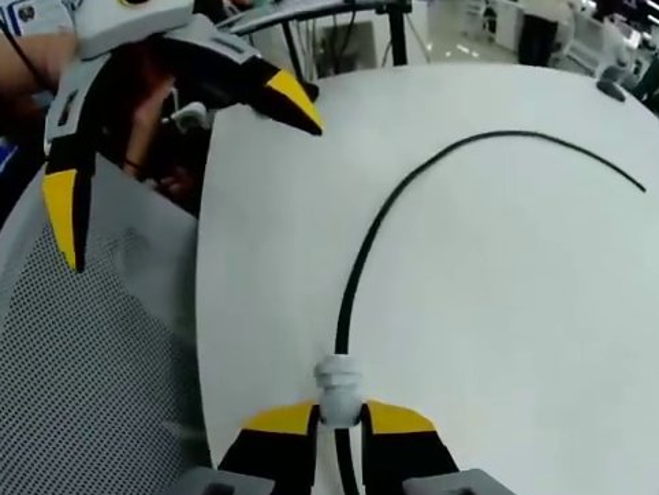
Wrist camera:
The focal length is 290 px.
Find the depth of the spot at pixel [270, 244]. Answer in centimetres. A rough figure will do. Just the number. 24
What's the distance to the spot at pixel [460, 122] from the camera position? Answer in centimetres. A rough figure will do. Just the number. 32
Which is further into the scene, the spot at pixel [156, 304] or the spot at pixel [488, 75]? spot at pixel [488, 75]
depth of the spot at pixel [471, 205]
Answer in centimetres. A rough figure will do. Just the number. 24
